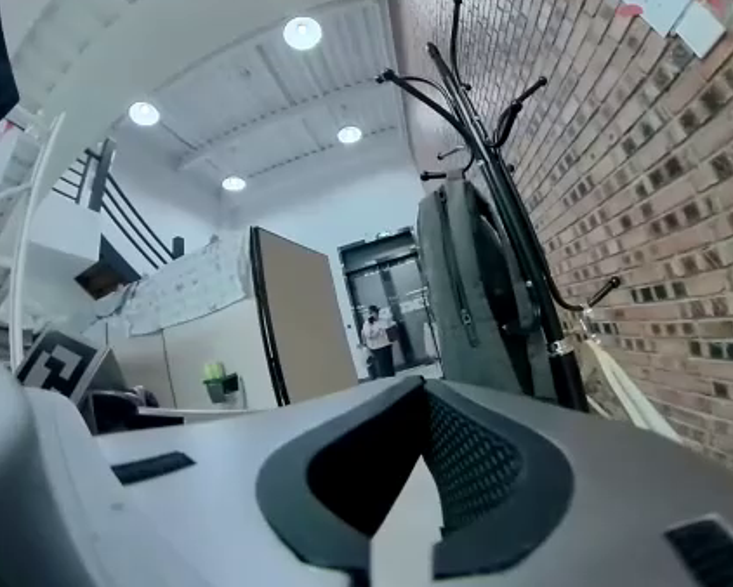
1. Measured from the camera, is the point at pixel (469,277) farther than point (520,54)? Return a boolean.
false
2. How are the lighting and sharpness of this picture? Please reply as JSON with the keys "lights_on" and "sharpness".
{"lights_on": true, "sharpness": "somewhat soft"}
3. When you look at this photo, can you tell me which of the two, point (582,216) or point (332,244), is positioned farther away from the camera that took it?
I think point (332,244).
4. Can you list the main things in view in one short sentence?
I can see a coat rack with a dark bag hanging on it, a brick wall, a tan partition panel, ceiling lights, a railing and a person near a doorway.
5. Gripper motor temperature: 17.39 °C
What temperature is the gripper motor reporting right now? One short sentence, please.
The gripper motor is reporting 17.39 °C.
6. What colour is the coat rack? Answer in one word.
Black
